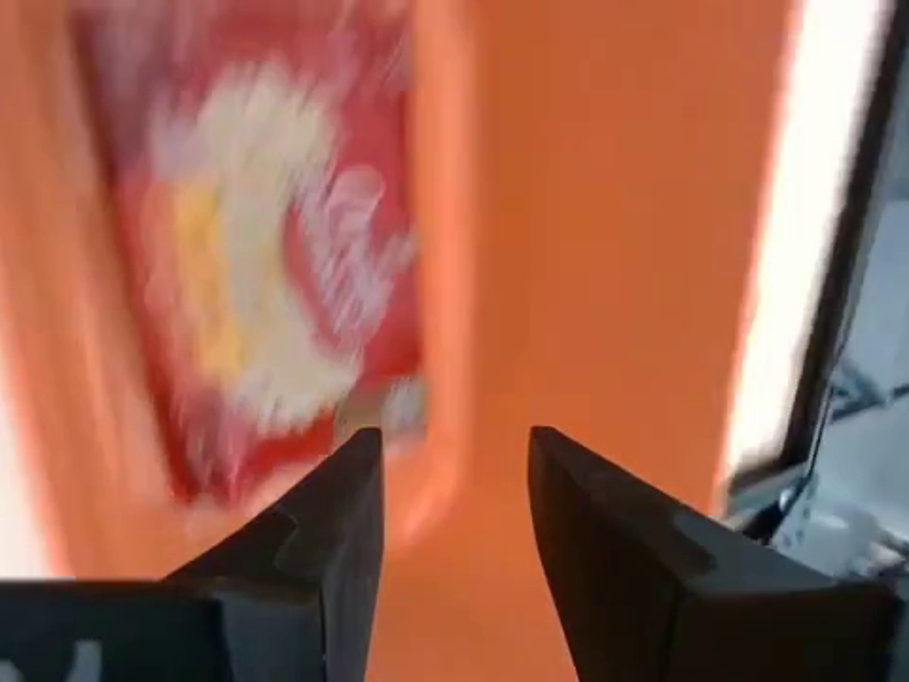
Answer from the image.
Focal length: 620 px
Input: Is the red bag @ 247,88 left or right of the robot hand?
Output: Left.
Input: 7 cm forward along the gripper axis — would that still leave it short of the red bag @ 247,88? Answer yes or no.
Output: Yes.
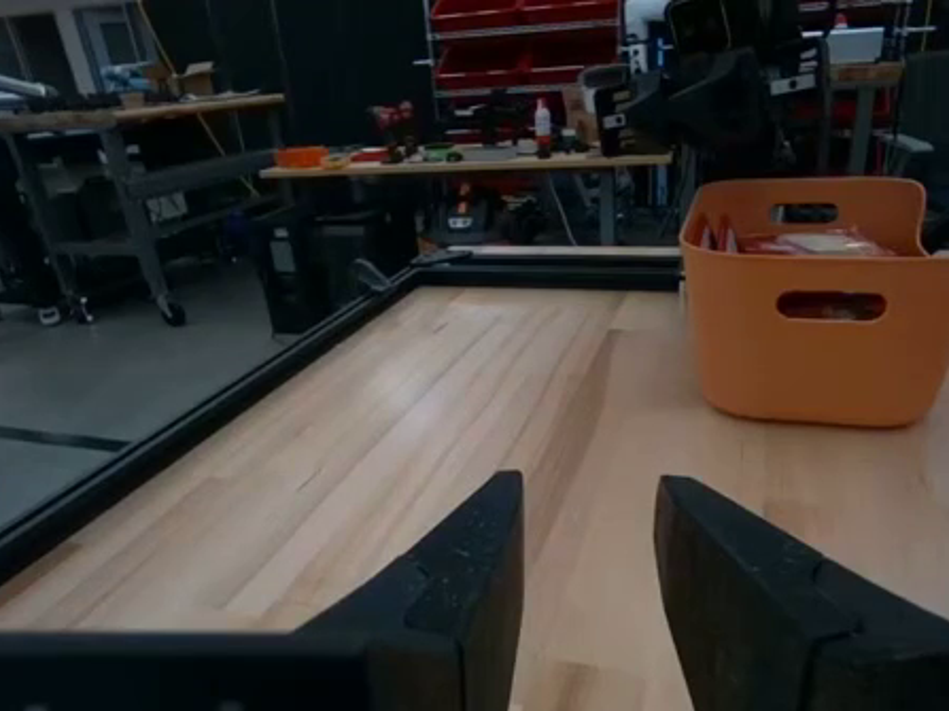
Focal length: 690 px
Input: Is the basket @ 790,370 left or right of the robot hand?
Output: Right.
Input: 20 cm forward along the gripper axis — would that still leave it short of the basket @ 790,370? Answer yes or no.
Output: Yes.
